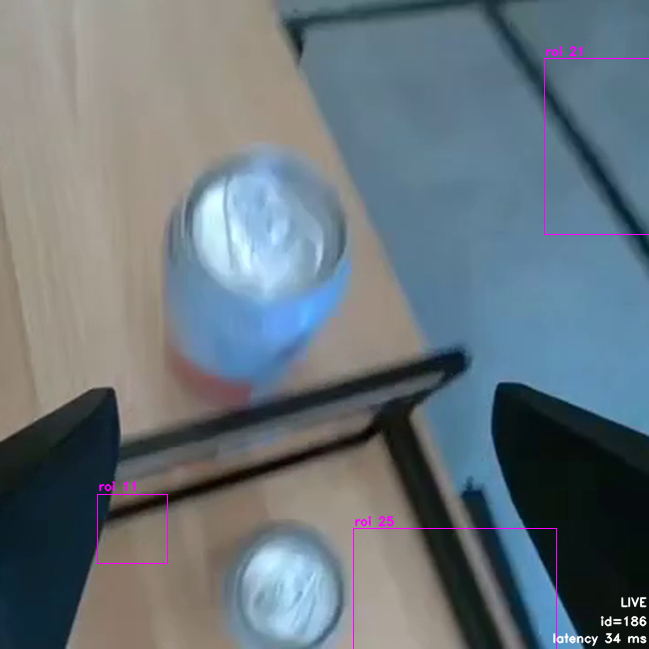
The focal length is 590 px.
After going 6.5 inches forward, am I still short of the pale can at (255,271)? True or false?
false
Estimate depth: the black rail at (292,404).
It's roughly 10.1 inches from the lens.
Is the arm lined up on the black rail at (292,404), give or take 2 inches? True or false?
false
